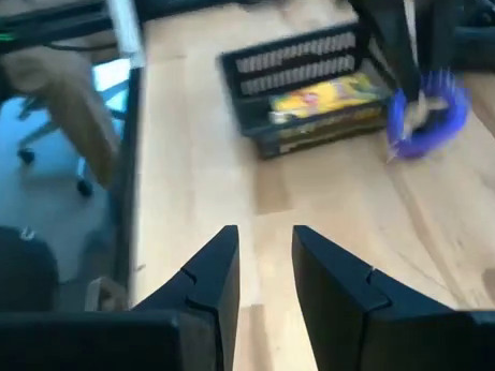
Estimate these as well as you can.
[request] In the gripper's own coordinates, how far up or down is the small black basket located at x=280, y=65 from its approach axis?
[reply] up 1.5in
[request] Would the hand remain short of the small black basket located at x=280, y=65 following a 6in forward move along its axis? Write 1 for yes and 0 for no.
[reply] 1
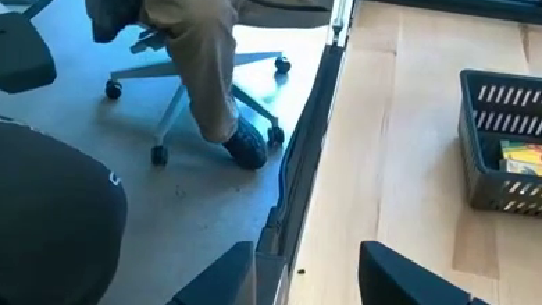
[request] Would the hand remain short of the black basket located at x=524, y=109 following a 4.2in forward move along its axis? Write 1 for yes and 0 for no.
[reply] 1
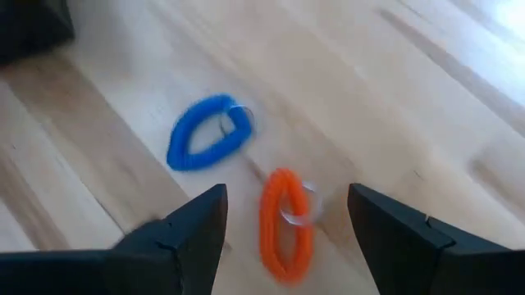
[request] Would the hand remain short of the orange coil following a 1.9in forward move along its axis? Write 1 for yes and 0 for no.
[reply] 0
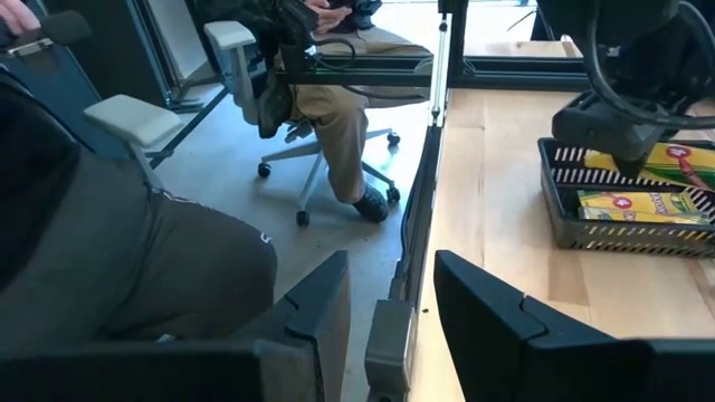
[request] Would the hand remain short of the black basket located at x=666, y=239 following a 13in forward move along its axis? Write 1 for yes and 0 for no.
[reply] 0
